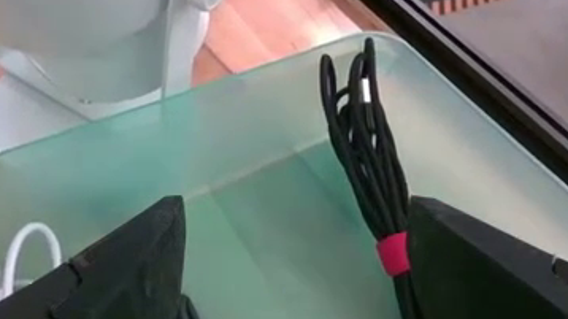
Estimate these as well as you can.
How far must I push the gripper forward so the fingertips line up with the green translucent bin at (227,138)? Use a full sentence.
The gripper's remaining advance to be level with the green translucent bin at (227,138) is 136 mm.

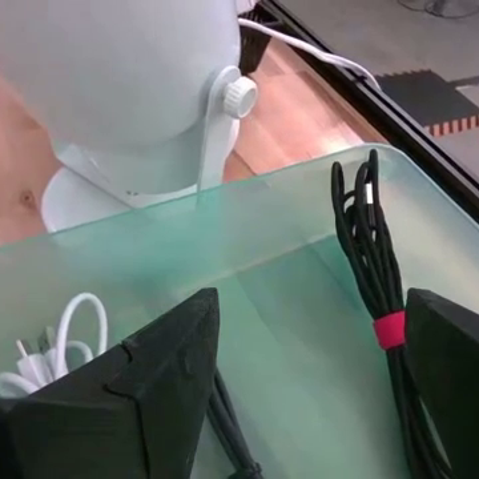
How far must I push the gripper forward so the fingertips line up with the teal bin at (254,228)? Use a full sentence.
The gripper's remaining advance to be level with the teal bin at (254,228) is 138 mm.

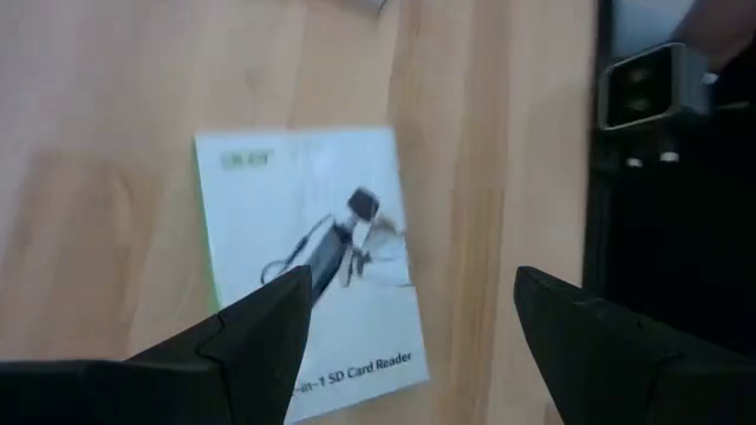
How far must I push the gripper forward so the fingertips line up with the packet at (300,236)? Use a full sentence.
The gripper's remaining advance to be level with the packet at (300,236) is 49 mm.

